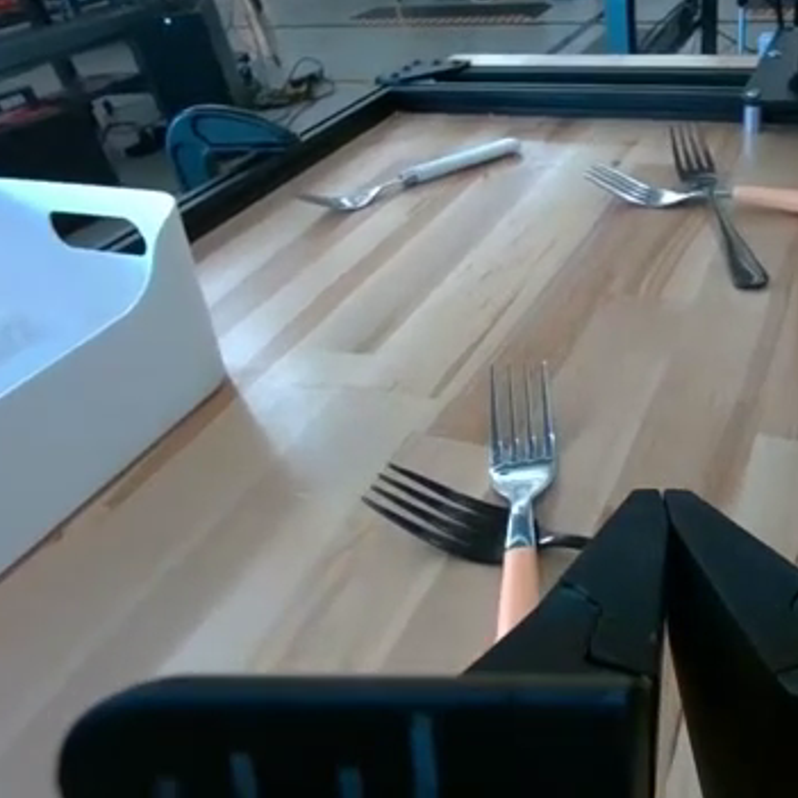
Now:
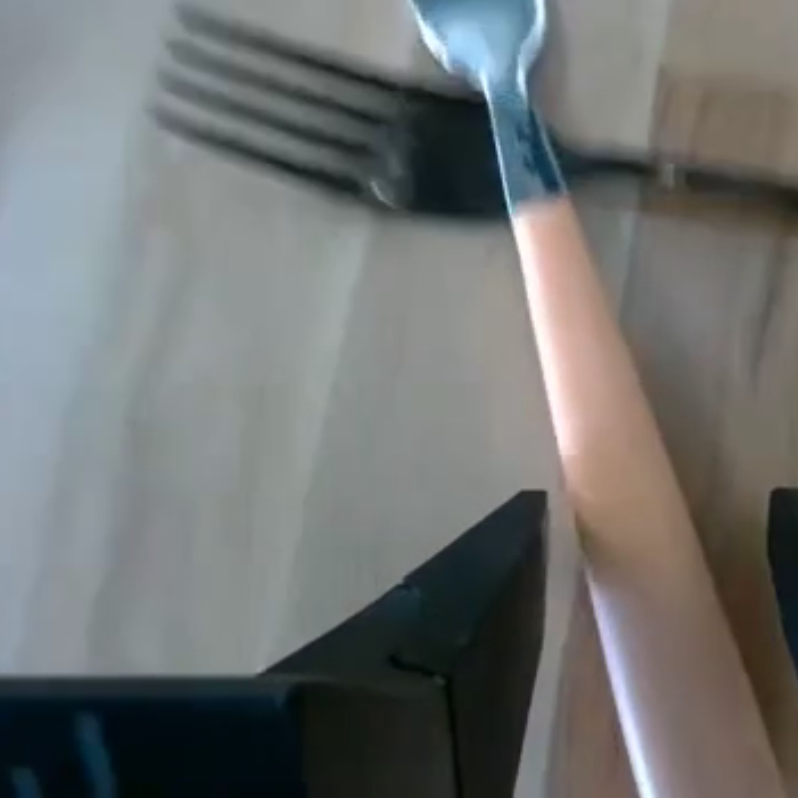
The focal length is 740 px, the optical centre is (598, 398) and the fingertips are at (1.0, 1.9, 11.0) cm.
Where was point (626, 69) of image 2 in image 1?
[587, 504]
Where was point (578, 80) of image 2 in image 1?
[561, 506]
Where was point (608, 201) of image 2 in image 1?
[559, 557]
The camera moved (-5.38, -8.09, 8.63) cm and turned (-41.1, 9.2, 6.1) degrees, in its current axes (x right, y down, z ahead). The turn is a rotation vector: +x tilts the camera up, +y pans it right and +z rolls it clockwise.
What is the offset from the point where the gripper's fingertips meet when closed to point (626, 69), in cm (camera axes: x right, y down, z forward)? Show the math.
Match in image 1: (587, 504)
Lens distortion: small
With the camera's turn undone = (587, 504) rotated by (41.1, -9.2, -6.1) degrees = (429, -76)
Shift in x = 429 − 626 = -197 px
Pixels from centre = 429 − 598 = -169 px
Depth = (focal length × move right − pixels from centre × move ahead) / shift = (740 × (-5.38) − (-169) × 8.63) / (-197) = (-3981.2 − (-1458.47)) / (-197) = -2522.73 / (-197) = 12.8 cm
Right of the camera = (x − centre x) × depth / focal length = (626 − 598) × 12.8 / 740 = 0.5 cm
Down from the camera = (y − centre y) × depth / focal length = (69 − 398) × 12.8 / 740 = -5.7 cm
From the fingertips = (right, down, depth) − fingertips = (0.5, -5.7, 12.8) − (1.0, 1.9, 11.0) = (-0.5, -7.6, 1.8) cm
Between the fingers? no
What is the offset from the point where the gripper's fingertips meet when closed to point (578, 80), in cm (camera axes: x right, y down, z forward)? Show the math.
Match in image 1: (561, 506)
Lens distortion: small
With the camera's turn undone = (561, 506) rotated by (41.1, -9.2, -6.1) degrees = (398, -71)
Shift in x = 398 − 578 = -180 px
Pixels from centre = 398 − 598 = -200 px
Depth = (focal length × move right − pixels from centre × move ahead) / shift = (740 × (-5.38) − (-200) × 8.63) / (-180) = (-3981.2 − (-1726)) / (-180) = -2255.2 / (-180) = 12.5 cm
Right of the camera = (x − centre x) × depth / focal length = (578 − 598) × 12.5 / 740 = -0.3 cm
Down from the camera = (y − centre y) × depth / focal length = (80 − 398) × 12.5 / 740 = -5.4 cm
From the fingertips = (right, down, depth) − fingertips = (-0.3, -5.4, 12.5) − (1.0, 1.9, 11.0) = (-1.3, -7.3, 1.5) cm
Between the fingers? no
